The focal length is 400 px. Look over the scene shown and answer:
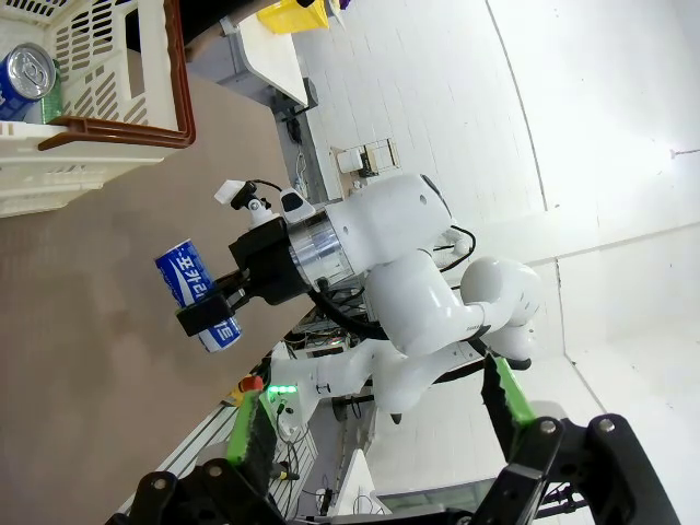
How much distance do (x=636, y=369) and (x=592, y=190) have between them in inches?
81.49

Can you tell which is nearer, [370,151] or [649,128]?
[370,151]

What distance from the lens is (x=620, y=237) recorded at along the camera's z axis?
388.4cm

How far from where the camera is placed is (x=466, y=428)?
3838mm

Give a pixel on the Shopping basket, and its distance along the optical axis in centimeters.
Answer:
[120, 135], 22.5 centimeters

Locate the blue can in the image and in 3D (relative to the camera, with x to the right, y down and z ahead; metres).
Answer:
[198,295], at (-0.173, 0.029, 0.428)

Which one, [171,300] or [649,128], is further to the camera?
[649,128]

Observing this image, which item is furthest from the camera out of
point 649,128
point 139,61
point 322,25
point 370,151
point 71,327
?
point 649,128

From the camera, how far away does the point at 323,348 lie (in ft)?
9.560

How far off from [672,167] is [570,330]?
2421 mm

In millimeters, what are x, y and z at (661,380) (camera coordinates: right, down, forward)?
(3258, 1149, 3119)

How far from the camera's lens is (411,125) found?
4.179 m

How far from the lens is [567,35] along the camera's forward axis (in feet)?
11.295

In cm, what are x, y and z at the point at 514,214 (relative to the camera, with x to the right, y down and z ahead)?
(184.2, -62.2, 415.5)

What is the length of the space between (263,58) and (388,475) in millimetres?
3664

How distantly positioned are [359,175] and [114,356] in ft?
8.455

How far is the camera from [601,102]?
3.551 meters

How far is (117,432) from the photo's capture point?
37.9cm

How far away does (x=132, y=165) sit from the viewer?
30.6 cm
